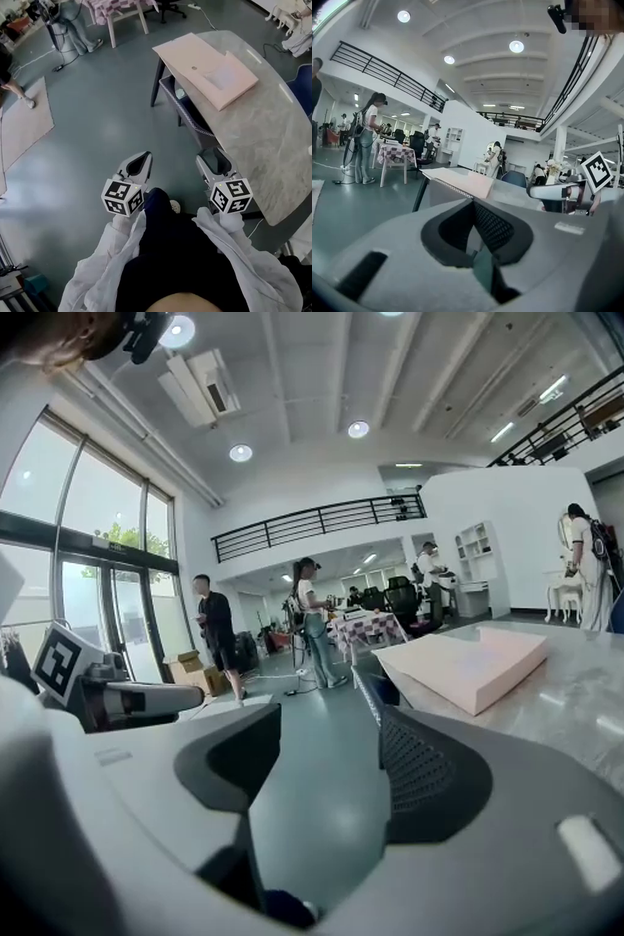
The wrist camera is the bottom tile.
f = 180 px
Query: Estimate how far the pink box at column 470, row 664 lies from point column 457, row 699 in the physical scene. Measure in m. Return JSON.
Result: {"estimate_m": 0.147}
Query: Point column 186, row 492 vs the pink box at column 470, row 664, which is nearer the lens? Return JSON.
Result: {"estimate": "pink box at column 470, row 664"}
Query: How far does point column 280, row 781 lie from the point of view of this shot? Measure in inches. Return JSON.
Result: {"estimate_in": 38.2}
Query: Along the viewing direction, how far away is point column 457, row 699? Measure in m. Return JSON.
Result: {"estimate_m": 0.283}
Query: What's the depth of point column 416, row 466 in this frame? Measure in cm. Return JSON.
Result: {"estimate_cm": 473.4}
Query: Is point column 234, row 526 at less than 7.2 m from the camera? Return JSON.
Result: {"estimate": true}
